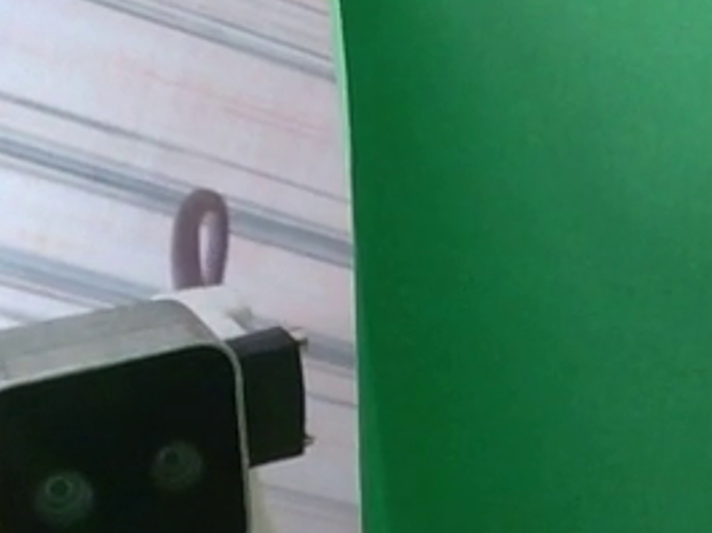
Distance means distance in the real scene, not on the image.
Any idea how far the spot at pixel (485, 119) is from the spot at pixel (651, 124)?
1.7 cm

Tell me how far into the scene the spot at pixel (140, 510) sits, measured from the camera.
16.6 cm

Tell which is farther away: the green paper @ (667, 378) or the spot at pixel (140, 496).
the spot at pixel (140, 496)

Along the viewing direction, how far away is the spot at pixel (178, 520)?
16.9 cm

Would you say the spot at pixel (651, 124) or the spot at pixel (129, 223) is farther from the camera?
the spot at pixel (129, 223)

